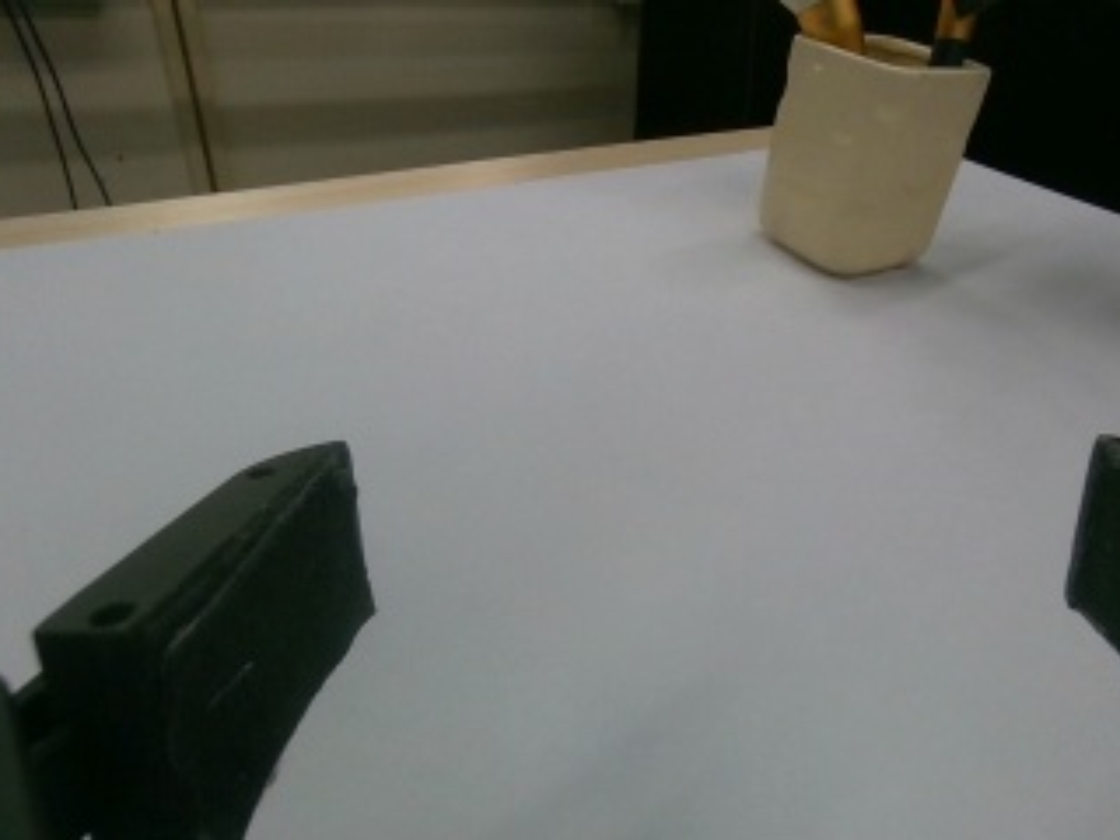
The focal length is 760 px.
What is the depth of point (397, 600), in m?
0.204
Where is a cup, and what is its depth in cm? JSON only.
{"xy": [873, 117], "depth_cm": 36.2}
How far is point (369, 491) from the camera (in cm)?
23.7
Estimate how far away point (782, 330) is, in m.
0.356
